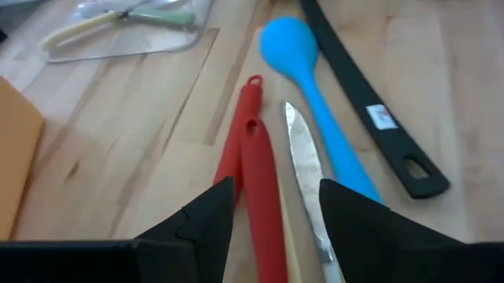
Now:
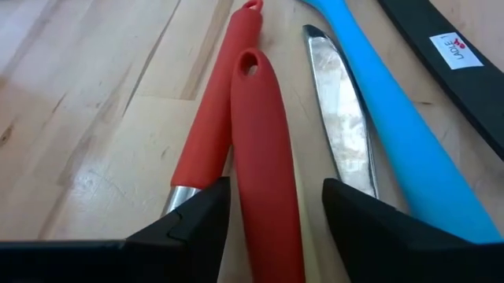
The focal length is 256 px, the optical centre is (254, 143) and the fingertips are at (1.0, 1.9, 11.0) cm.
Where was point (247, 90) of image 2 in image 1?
[251, 145]
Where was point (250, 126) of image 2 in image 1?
[253, 170]
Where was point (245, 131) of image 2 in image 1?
[250, 173]
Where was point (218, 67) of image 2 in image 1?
[232, 127]
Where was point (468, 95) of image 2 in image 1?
[387, 147]
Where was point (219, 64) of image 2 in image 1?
[233, 124]
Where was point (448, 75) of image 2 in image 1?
[376, 133]
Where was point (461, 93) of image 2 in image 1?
[383, 145]
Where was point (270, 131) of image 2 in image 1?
[263, 175]
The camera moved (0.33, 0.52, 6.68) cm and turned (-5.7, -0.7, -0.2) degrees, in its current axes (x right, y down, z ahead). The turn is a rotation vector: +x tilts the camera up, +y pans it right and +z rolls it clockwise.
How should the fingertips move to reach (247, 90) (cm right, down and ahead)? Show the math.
Same point in image 1: (251, 145)
Lens distortion: small
With the camera's turn undone = (251, 145) rotated by (5.7, 0.7, 0.2) degrees = (254, 119)
Disparity in y = 119 - 90 = 29 px
Pixels from centre = 119 - 143 = -24 px
Depth = (focal length * move down - pixels from centre * move ahead) / disparity = (256 * 0.52 - (-24) * 6.68) / 29 = (133.12 - (-160.32)) / 29 = 293.44 / 29 = 10.1 cm
Right of the camera = (x - centre x) * depth / focal length = (247 - 254) * 10.1 / 256 = -0.3 cm
Down from the camera = (y - centre y) * depth / focal length = (90 - 143) * 10.1 / 256 = -2.1 cm
Offset = (right, down, depth) - fingertips = (-0.3, -2.1, 10.1) - (1.0, 1.9, 11.0) = (-1.3, -4.0, -0.9) cm
Between the fingers? no
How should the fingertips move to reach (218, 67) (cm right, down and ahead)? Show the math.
Same point in image 1: (232, 127)
Lens distortion: small
With the camera's turn undone = (232, 127) rotated by (5.7, 0.7, 0.2) degrees = (235, 101)
Disparity in y = 101 - 67 = 34 px
Pixels from centre = 101 - 143 = -42 px
Depth = (focal length * move down - pixels from centre * move ahead) / disparity = (256 * 0.52 - (-42) * 6.68) / 34 = (133.12 - (-280.56)) / 34 = 413.68 / 34 = 12.2 cm
Right of the camera = (x - centre x) * depth / focal length = (218 - 254) * 12.2 / 256 = -1.7 cm
Down from the camera = (y - centre y) * depth / focal length = (67 - 143) * 12.2 / 256 = -3.6 cm
Offset = (right, down, depth) - fingertips = (-1.7, -3.6, 12.2) - (1.0, 1.9, 11.0) = (-2.7, -5.5, 1.2) cm
Between the fingers? no
